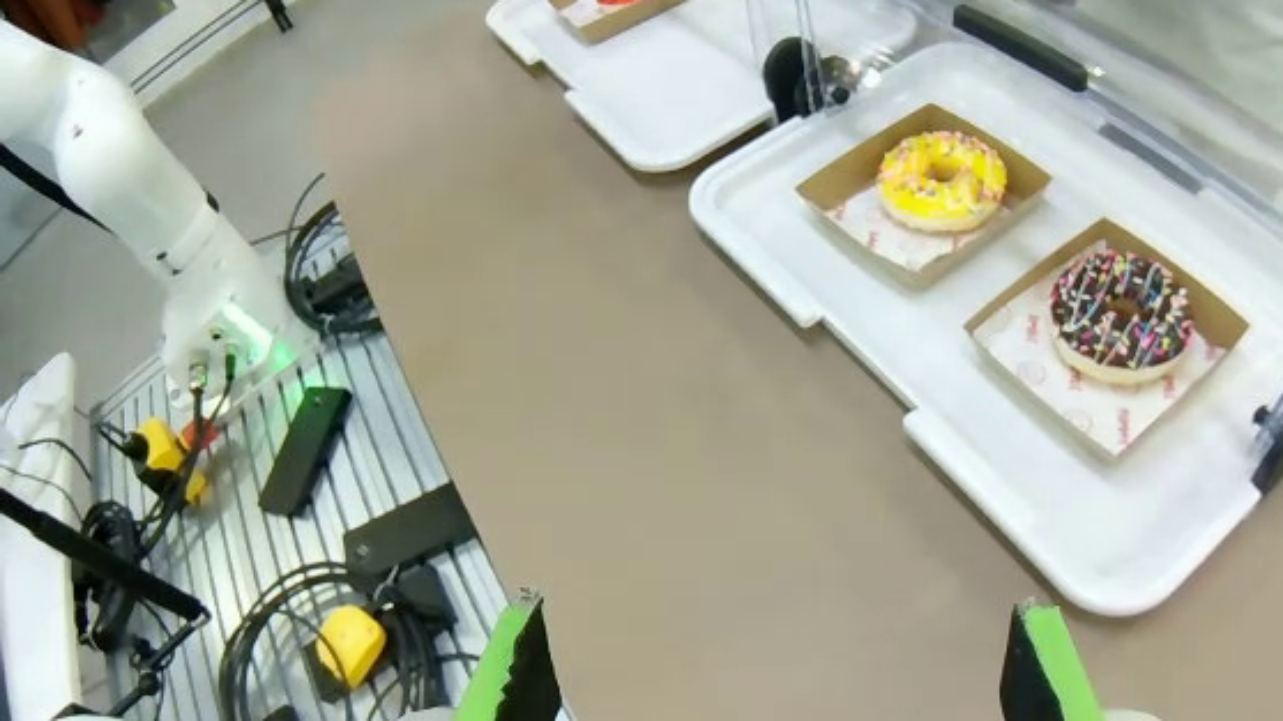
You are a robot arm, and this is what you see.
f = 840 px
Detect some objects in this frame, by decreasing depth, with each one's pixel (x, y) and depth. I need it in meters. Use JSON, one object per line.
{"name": "brown cardboard tray", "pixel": [841, 192], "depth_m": 0.622}
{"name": "yellow donut", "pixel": [931, 180], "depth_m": 0.586}
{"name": "brown cardboard tray", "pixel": [1012, 332], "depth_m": 0.510}
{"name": "chocolate sprinkle donut", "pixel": [1111, 309], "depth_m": 0.480}

